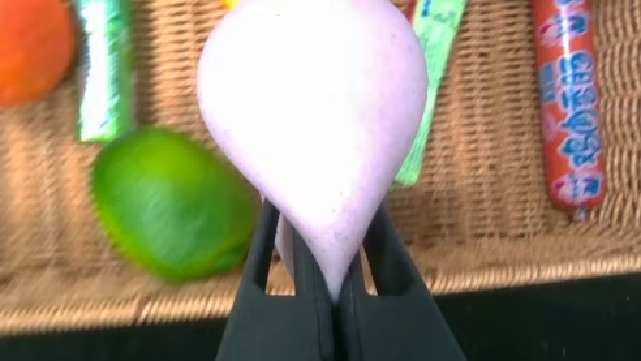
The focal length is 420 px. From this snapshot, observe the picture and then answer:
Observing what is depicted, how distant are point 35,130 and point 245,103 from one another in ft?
0.633

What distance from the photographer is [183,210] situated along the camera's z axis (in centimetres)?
17.4

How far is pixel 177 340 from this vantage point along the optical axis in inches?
9.36

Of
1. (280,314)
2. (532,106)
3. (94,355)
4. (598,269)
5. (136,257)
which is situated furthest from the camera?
(532,106)

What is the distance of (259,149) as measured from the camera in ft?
0.308

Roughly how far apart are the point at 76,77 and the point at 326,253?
0.208 metres

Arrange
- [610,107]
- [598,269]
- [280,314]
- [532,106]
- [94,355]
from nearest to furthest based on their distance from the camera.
[280,314] < [598,269] < [94,355] < [610,107] < [532,106]

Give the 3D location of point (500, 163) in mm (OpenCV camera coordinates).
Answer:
(110, -10, 269)

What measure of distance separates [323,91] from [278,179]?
0.021 meters

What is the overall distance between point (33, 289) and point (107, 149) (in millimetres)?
84

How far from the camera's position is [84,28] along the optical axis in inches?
8.00

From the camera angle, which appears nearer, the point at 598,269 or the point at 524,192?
the point at 598,269

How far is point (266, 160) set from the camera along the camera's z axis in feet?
0.307

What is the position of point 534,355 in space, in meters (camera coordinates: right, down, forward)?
(0.134, 0.110, 0.276)

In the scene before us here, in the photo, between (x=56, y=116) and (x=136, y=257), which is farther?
(x=56, y=116)

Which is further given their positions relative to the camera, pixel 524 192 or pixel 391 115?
pixel 524 192

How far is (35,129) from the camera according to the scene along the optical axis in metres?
0.223

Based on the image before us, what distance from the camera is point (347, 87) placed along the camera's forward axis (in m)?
0.092

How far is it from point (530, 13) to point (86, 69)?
262 mm

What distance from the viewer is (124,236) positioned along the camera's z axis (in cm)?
17.5

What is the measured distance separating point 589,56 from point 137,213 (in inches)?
9.96

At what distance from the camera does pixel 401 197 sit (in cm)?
25.7

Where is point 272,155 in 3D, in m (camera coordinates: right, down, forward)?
(-0.011, -0.005, 0.093)
